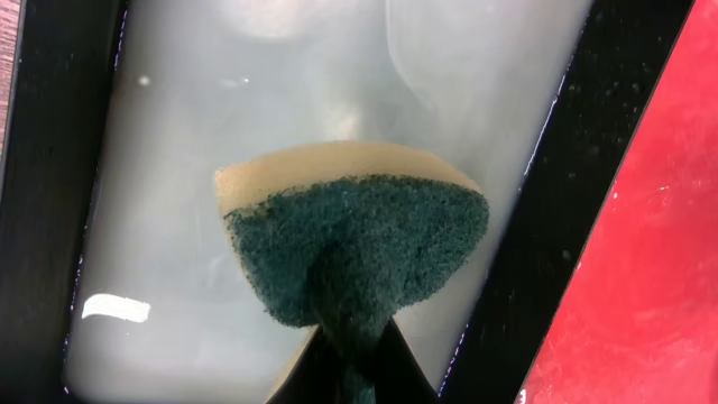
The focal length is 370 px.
What is the depth value of pixel 22,120? Use millimeters. Use a full sentence.
Answer: The distance between the lens and pixel 22,120 is 89 mm.
How much extra distance from the camera does pixel 618,324 have compared with pixel 498,154? Use millimeters. Use a full sentence.
Answer: The additional distance from the camera to pixel 618,324, beyond pixel 498,154, is 54 mm.
Pixel 203,336 and pixel 56,259: which of them is farther from the lens? Use a full sentence.
Answer: Looking at pixel 203,336 and pixel 56,259, the one further back is pixel 203,336.
Work out how far pixel 498,154 is from pixel 597,146. Use millimeters. Use a full sentence.
Answer: Taking depth into account, pixel 498,154 and pixel 597,146 are 38 mm apart.
